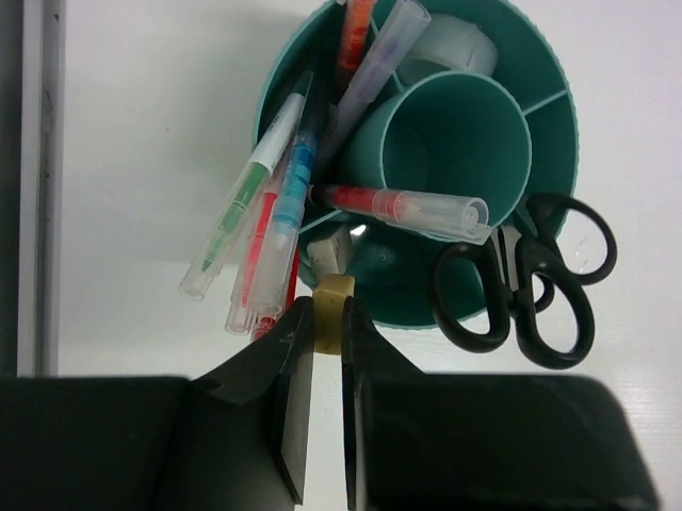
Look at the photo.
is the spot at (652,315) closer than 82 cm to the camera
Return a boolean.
true
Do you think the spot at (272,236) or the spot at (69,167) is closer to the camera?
Between the spot at (272,236) and the spot at (69,167), the lens is nearest to the spot at (272,236).
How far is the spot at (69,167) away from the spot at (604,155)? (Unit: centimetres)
The spot at (69,167) and the spot at (604,155) are 35.3 cm apart.
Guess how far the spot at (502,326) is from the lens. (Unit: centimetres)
Relative to the camera, the spot at (502,326) sits at a depth of 15.3 cm.
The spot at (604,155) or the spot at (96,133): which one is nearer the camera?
Measured from the camera, the closer of the spot at (604,155) and the spot at (96,133) is the spot at (96,133).
